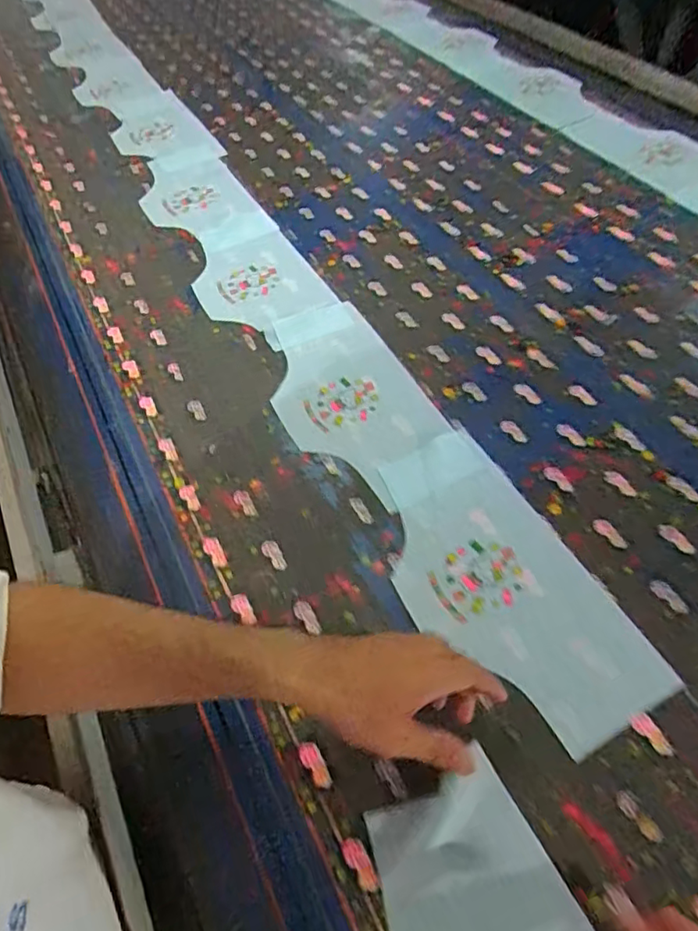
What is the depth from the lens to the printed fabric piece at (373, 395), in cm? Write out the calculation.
Edge pixels: (277, 323), (396, 512)
True size across the view: about 27.3 cm
Size in the image = sqrt((396 - 277)^2 + (512 - 323)^2) = 223 px
Focal length: about 570 px
Distance = focal length * true size / size in the image = 570 * 27.3 / 223 = 69.8 cm
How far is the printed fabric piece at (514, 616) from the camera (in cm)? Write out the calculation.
Edge pixels: (387, 465), (620, 733)
True size across the view: about 34.2 cm
Size in the image = sqrt((620 - 387)^2 + (733 - 465)^2) = 355 px
Distance = focal length * true size / size in the image = 570 * 34.2 / 355 = 54.9 cm
